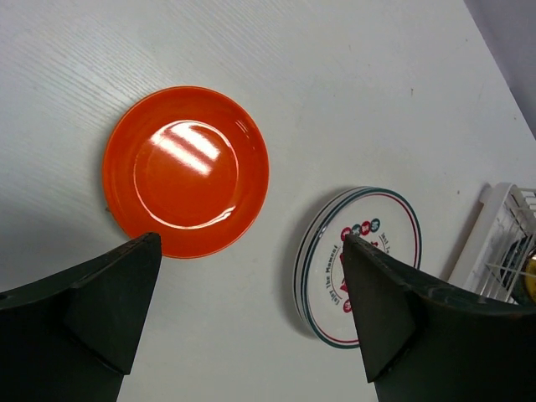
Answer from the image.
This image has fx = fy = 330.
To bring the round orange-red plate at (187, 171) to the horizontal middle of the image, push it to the right.
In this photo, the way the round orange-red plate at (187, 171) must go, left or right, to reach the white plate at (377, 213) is right.
